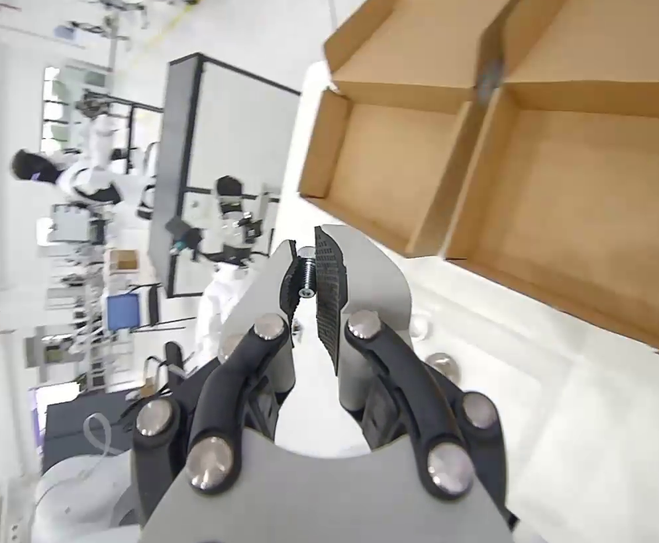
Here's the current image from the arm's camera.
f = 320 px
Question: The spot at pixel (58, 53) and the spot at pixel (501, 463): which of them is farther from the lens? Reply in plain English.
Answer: The spot at pixel (58, 53), it's more distant.

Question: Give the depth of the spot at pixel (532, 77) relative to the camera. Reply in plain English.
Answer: About 305mm.

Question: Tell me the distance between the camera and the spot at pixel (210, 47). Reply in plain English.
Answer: About 3062mm from the camera.

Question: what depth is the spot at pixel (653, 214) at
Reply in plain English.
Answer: Roughly 283mm from the viewpoint.

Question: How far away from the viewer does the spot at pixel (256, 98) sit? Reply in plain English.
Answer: 917mm or so.

